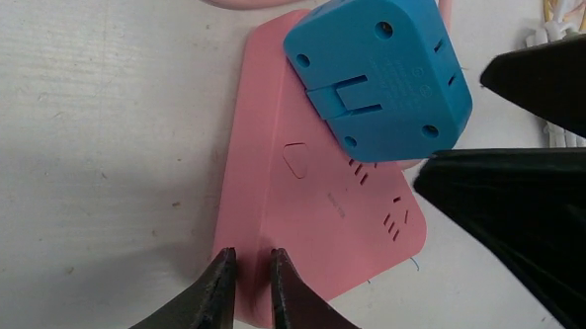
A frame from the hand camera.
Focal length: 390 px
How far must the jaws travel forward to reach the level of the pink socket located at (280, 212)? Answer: 0.5 inches
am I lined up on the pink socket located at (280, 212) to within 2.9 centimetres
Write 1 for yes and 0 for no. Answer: 1
